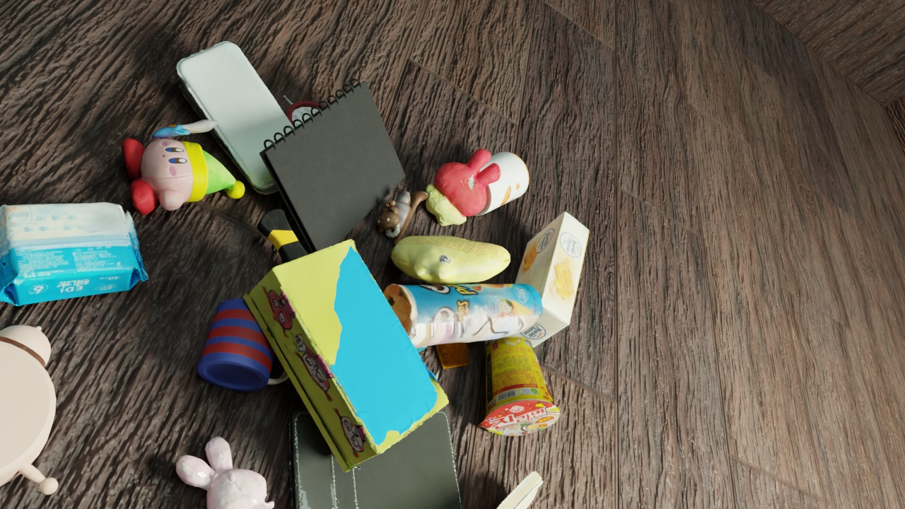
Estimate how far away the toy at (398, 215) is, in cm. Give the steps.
Endpoints: (419, 190), (390, 239)
Actual size ~ 8.4 cm
Size in pixels = sqrt((419 - 390)**2 + (239 - 190)**2) = 57 px
Focal length ~ 650 px
Depth = focal length * actual size / size in pixels = 650 * 8.4 / 57 = 95.8 cm
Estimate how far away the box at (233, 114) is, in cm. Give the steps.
Endpoints: (182, 58), (276, 191)
Actual size ~ 21.8 cm
Size in pixels = sqrt((276 - 182)**2 + (191 - 58)**2) = 163 px
Depth = focal length * actual size / size in pixels = 650 * 21.8 / 163 = 86.9 cm
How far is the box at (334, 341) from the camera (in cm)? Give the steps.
Endpoints: (287, 262), (395, 444)
Actual size ~ 23.0 cm
Size in pixels = sqrt((395 - 287)**2 + (444 - 262)**2) = 212 px
Depth = focal length * actual size / size in pixels = 650 * 23.0 / 212 = 70.5 cm
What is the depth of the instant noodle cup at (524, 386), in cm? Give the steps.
Endpoints: (518, 336), (518, 435)
Actual size ~ 13.5 cm
Size in pixels = 435 - 336 = 99 px
Depth = focal length * actual size / size in pixels = 650 * 13.5 / 99 = 88.6 cm
